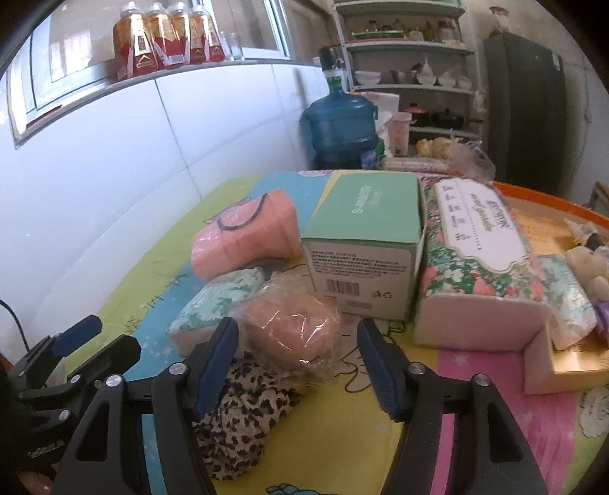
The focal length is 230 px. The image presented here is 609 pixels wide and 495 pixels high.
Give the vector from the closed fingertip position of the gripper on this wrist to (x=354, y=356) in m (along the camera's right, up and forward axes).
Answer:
(0.033, -0.023, 0.005)

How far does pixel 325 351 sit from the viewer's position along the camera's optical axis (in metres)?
0.105

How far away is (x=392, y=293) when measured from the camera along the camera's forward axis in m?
0.127

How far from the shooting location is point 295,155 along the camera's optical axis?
751mm

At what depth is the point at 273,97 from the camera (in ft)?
1.906

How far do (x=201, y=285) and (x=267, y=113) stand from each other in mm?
569

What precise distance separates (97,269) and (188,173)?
236 mm

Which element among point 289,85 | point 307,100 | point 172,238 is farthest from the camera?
point 307,100

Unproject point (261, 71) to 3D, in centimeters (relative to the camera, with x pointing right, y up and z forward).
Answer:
(-11.0, 54.0, 50.4)

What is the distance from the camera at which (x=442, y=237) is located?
0.378 ft

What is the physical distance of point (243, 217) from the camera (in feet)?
0.606

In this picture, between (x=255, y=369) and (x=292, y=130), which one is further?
(x=292, y=130)

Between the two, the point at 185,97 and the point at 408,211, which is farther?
the point at 185,97

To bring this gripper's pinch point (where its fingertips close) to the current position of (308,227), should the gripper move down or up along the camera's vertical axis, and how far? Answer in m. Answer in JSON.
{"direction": "up", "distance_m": 0.056}

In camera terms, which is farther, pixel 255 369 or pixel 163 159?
pixel 163 159

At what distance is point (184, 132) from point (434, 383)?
18.66 inches

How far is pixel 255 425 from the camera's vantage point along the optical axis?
0.100 metres

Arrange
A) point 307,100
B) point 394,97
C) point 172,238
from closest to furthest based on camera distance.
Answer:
1. point 172,238
2. point 307,100
3. point 394,97

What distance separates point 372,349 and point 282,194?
13.9 centimetres

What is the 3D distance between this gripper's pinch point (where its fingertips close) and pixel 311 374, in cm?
2.9

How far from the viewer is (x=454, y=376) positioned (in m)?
0.105

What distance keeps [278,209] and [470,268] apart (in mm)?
137

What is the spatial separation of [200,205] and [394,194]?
0.346m

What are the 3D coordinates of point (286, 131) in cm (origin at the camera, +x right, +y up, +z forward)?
(-4.3, 41.9, 68.0)

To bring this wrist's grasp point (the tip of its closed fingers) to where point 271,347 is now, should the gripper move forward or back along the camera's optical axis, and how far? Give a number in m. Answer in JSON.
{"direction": "back", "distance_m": 0.022}

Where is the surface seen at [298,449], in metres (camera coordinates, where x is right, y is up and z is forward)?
(-0.001, -0.103, 0.098)

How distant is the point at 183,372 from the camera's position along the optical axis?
7.0 cm
